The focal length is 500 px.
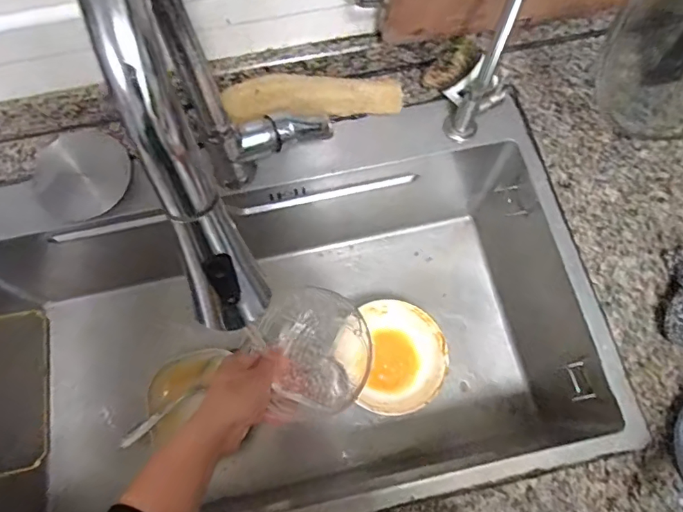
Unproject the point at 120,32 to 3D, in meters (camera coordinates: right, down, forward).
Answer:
(-0.091, -0.092, 0.209)

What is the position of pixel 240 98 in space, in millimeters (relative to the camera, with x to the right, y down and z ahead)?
(-117, -182, 581)

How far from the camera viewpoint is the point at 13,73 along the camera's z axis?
0.634 m

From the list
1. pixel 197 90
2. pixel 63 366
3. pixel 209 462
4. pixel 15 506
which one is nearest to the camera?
pixel 209 462

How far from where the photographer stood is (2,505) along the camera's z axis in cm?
57.1

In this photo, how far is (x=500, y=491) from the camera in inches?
19.64

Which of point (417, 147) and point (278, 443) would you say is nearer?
point (417, 147)

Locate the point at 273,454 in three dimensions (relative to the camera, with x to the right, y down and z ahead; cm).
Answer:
(-9.6, 27.9, 71.0)

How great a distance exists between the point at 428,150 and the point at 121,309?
1.632ft

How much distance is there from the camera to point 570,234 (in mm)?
588

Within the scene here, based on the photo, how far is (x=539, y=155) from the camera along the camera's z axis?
62.7 cm

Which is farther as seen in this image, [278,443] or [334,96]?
[278,443]

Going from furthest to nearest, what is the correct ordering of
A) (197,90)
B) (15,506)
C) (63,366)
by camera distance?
(63,366), (15,506), (197,90)

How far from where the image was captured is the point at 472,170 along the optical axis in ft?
2.460

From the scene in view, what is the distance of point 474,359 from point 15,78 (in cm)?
73.0

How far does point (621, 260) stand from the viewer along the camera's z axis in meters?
0.578

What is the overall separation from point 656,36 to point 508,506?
1.919 feet

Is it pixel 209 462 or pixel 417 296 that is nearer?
pixel 209 462

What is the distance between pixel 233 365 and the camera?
1.523 feet

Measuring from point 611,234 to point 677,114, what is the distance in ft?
0.653

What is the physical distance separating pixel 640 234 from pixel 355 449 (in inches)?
18.39

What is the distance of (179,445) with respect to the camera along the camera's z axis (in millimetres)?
407

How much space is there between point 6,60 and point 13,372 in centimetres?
37.1
